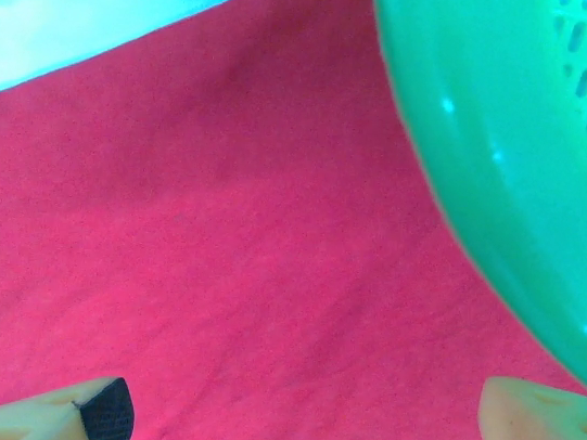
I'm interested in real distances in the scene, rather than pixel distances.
distance between the point at column 113, row 366 and the point at column 67, row 347 ... 18 mm
sensor-to-point at column 22, row 349 distance ... 152 mm
estimated depth of the point at column 113, row 366 ... 151 mm
